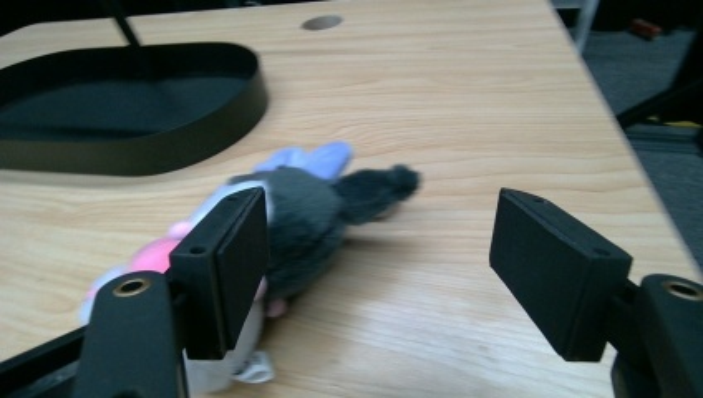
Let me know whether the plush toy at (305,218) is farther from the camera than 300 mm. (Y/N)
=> N
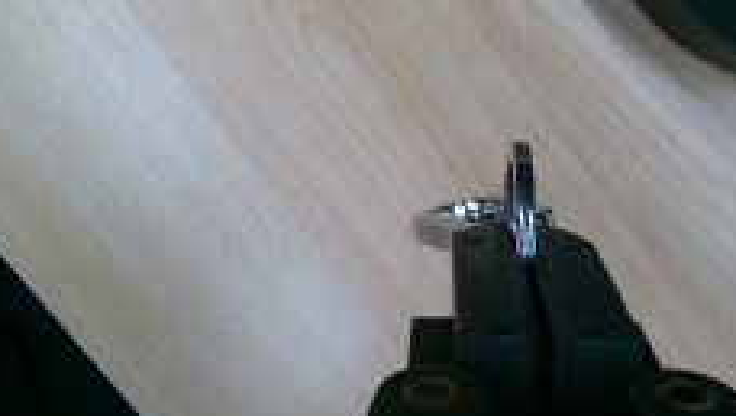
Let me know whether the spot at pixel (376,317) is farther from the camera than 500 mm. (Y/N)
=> N
